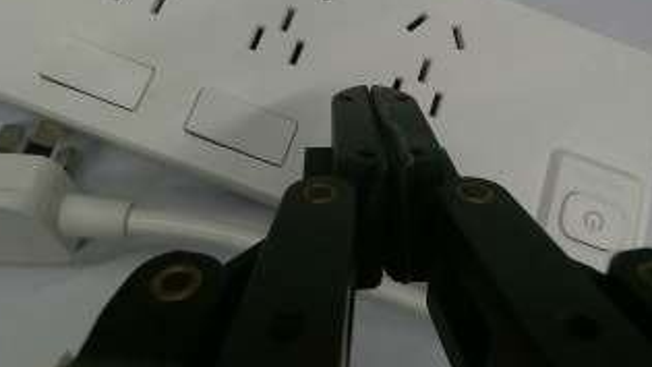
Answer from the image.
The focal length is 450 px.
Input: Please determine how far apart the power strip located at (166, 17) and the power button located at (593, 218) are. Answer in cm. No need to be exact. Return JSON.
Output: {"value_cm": 13}
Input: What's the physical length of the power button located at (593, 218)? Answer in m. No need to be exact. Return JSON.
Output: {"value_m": 0.02}
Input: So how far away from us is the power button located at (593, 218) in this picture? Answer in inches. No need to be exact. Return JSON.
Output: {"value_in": 5}
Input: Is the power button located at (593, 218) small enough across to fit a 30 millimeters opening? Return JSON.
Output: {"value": true}
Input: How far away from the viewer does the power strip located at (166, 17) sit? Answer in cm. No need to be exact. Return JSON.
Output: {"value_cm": 13}
